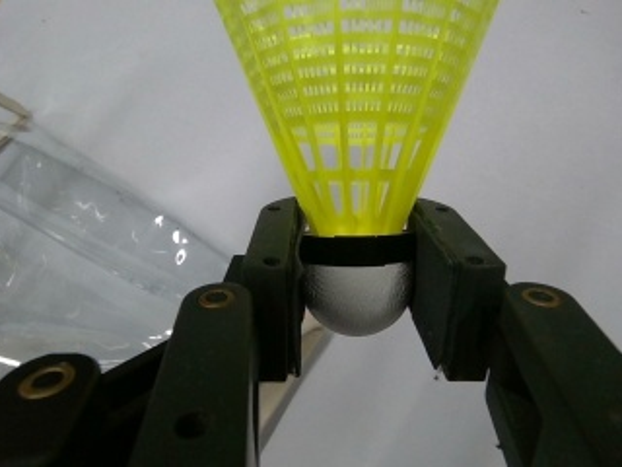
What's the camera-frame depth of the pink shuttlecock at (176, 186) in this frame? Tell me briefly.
I can't find the pink shuttlecock in this picture.
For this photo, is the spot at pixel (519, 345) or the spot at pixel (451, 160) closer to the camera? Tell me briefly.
The spot at pixel (519, 345) is closer to the camera.
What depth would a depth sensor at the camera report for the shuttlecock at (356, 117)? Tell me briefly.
That's 7.0 cm.
